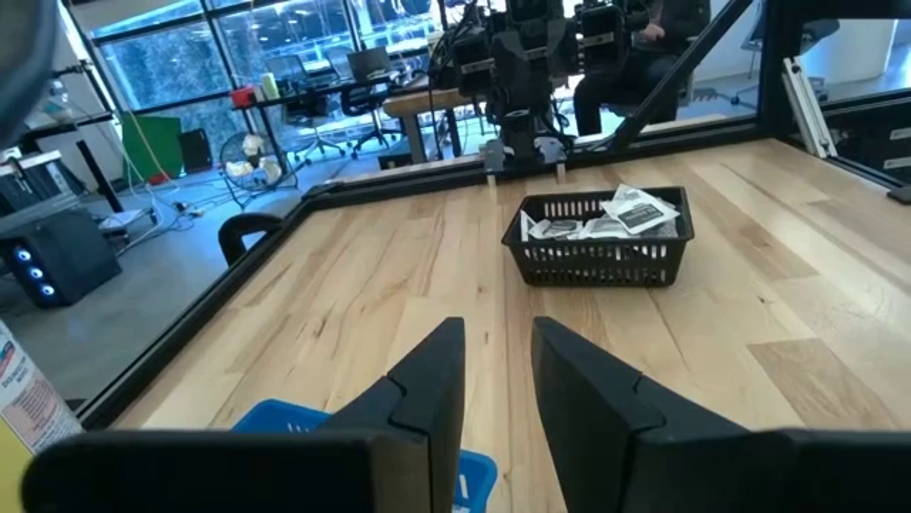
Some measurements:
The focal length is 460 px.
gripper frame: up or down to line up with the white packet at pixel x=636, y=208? down
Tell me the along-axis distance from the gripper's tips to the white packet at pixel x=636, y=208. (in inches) 13.1
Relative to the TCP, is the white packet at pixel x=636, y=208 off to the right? Yes
